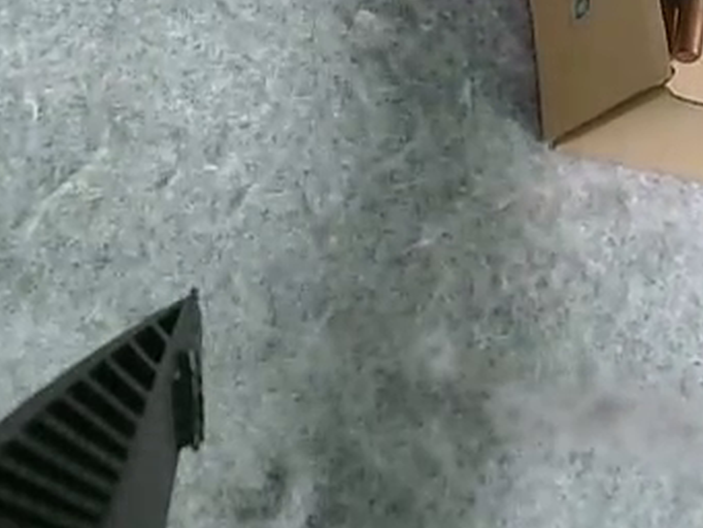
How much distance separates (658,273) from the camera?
317 millimetres

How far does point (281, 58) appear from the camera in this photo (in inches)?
10.62

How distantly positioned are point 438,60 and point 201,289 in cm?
11.4

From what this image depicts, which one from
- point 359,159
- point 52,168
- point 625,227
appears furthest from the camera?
point 625,227

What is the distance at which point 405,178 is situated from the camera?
27.9 cm

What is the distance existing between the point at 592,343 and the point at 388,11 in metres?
0.121

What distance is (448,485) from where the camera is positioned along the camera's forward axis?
0.259m

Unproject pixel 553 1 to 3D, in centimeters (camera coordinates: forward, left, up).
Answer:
(31.0, -6.7, 8.7)

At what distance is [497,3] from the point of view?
12.46 inches

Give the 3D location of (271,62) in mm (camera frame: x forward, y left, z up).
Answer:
(268, 23, 59)

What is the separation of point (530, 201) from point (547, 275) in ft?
0.079

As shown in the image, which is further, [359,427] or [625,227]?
[625,227]

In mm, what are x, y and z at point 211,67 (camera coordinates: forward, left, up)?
(258, 40, 56)

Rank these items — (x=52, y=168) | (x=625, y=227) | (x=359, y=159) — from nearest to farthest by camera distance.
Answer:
(x=52, y=168)
(x=359, y=159)
(x=625, y=227)

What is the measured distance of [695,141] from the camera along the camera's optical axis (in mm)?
300

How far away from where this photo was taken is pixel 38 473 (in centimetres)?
9.6

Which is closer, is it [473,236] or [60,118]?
[60,118]

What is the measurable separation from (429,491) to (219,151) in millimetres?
107

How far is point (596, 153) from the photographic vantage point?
31.2cm

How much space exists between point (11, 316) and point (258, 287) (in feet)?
0.212

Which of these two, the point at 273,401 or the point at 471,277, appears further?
the point at 471,277

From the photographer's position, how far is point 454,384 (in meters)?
0.269

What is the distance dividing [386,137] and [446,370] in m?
0.070
